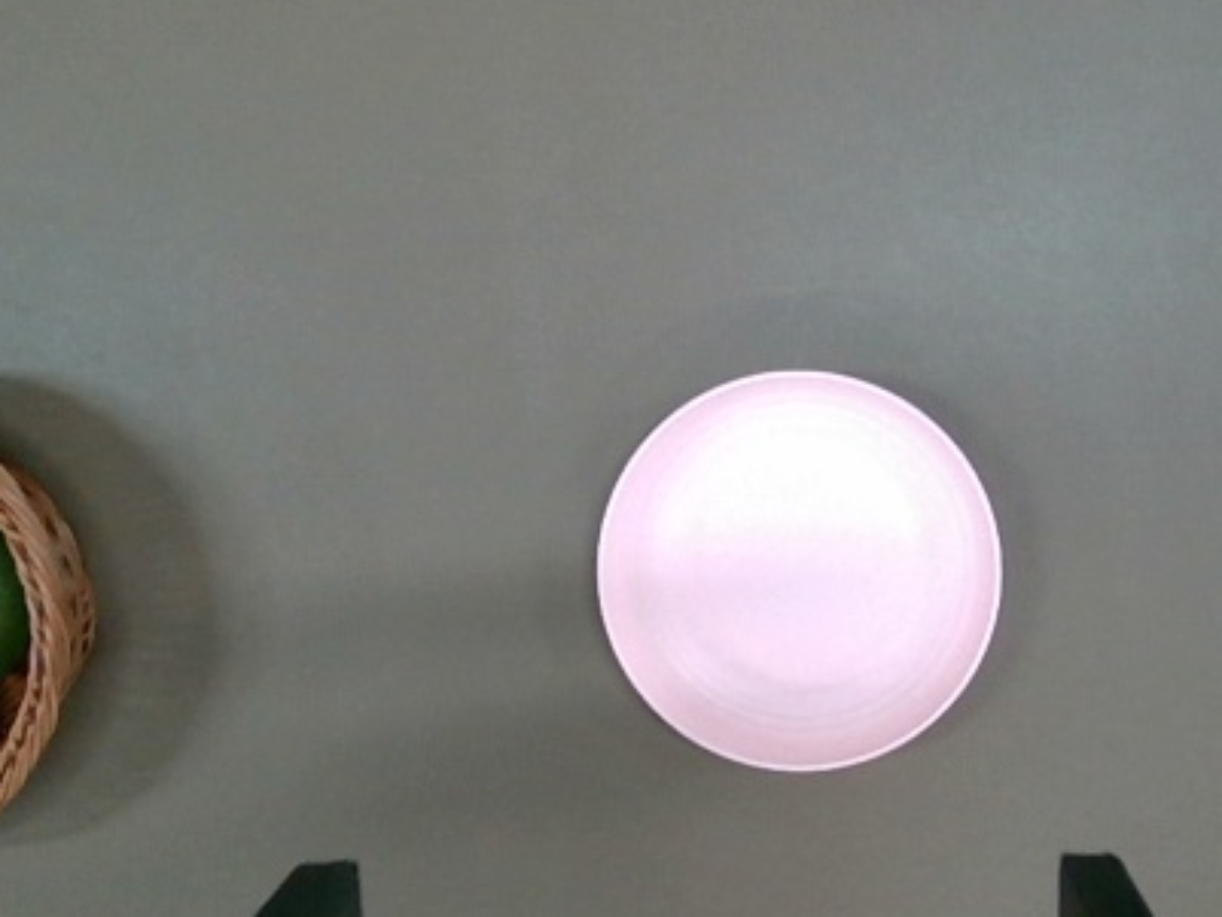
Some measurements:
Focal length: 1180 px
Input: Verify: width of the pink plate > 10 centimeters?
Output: yes
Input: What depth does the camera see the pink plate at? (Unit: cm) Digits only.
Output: 59.3
